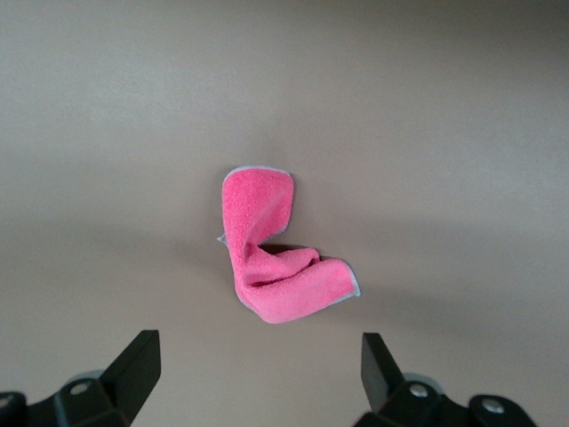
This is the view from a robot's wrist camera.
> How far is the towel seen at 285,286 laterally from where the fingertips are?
1.1 centimetres to the right.
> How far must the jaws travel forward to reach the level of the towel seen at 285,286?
14.8 centimetres.
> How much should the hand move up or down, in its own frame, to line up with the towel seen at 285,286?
2.3 centimetres down.
